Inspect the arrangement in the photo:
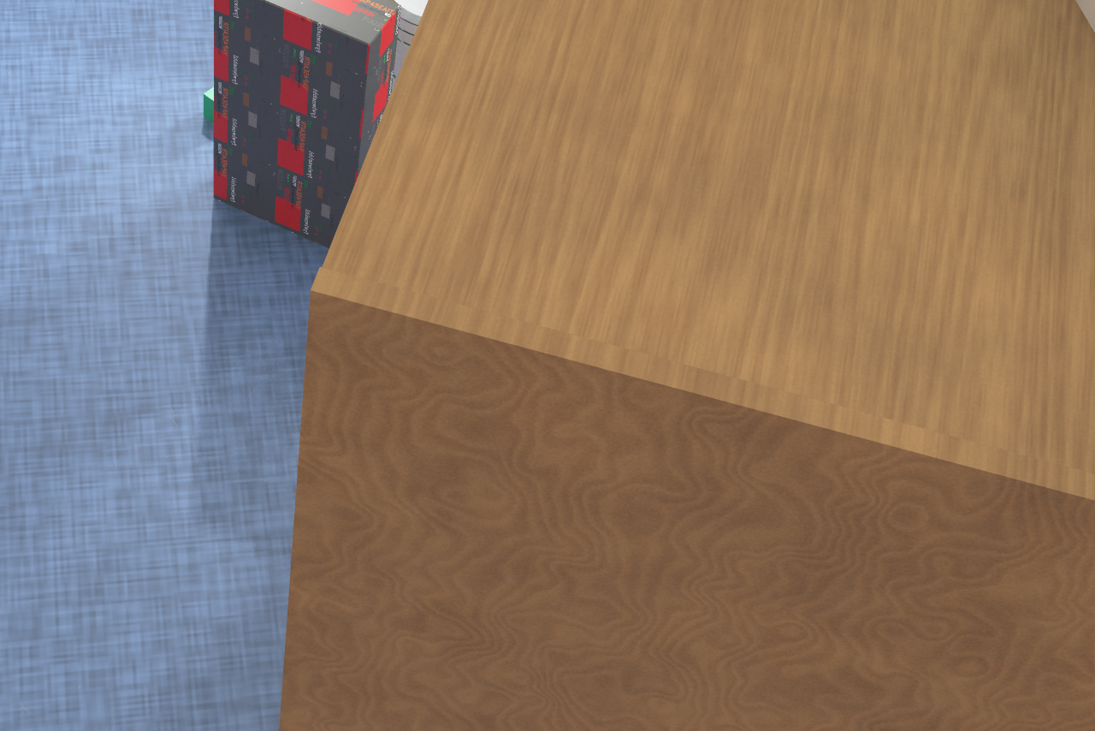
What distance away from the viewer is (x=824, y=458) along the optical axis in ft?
1.601

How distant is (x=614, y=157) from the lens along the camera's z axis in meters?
0.527

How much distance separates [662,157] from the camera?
0.530 meters

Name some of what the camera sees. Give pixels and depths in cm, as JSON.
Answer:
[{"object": "box", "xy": [298, 104], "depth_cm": 105.1}]

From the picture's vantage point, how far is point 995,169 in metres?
0.548

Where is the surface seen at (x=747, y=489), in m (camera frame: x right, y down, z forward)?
(0.056, 0.035, 0.506)

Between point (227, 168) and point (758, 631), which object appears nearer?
point (758, 631)

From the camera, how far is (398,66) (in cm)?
115.4

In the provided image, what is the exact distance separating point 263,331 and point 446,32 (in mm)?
567

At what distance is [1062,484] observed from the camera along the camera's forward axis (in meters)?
0.479

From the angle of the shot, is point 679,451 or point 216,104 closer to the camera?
point 679,451

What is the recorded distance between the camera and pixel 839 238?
521mm

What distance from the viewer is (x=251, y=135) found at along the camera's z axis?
42.87 inches

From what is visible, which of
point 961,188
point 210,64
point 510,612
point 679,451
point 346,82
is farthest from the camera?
point 210,64

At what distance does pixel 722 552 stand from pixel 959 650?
3.19 inches

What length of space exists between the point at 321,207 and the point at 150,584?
266 millimetres

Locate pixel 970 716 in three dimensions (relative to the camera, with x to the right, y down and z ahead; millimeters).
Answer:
(136, 112, 575)

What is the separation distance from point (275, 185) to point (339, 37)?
0.146 metres
